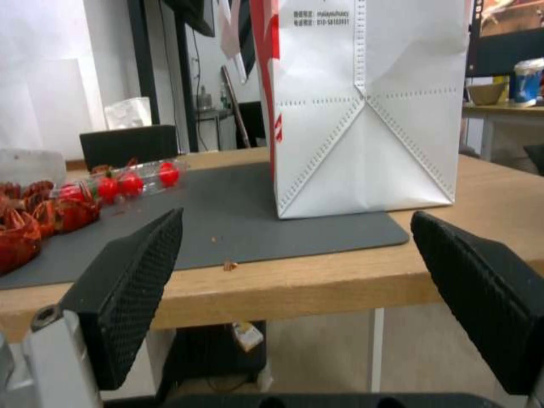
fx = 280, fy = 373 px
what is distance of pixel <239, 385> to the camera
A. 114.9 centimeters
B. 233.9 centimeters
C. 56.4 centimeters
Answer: A.
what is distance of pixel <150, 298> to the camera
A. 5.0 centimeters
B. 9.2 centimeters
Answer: B.
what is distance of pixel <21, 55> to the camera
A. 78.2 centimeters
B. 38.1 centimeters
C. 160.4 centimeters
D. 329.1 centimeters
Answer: A.
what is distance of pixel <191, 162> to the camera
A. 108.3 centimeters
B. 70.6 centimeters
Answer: B.
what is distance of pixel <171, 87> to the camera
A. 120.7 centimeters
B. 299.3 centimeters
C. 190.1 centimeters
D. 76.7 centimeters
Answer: A.
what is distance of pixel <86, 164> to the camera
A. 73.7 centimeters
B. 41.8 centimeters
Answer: A.
